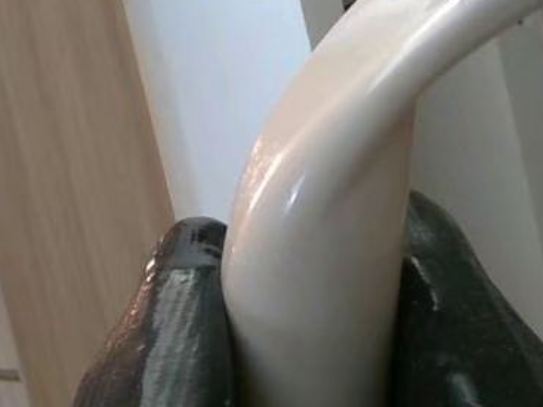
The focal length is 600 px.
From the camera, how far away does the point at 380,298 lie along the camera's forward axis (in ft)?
0.217

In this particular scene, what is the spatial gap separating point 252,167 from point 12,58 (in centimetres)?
101.7

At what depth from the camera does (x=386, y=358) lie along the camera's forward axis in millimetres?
69

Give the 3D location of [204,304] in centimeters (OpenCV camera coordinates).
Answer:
(-0.7, 1.1, 6.4)

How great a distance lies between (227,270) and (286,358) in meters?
0.012

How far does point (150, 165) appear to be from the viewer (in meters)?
1.046

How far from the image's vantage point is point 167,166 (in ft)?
3.343

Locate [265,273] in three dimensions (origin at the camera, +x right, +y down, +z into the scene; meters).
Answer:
(-0.001, 0.007, 0.063)

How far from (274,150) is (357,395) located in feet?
0.097

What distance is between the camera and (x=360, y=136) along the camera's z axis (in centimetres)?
6.0

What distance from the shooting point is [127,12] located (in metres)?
1.010

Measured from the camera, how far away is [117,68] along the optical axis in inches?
40.12

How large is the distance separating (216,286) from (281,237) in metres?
0.010

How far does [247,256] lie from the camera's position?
6.4 cm

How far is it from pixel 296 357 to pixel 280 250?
13 mm

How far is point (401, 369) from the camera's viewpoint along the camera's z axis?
0.209ft

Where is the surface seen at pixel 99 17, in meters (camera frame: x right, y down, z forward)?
(-0.291, -0.316, 1.004)
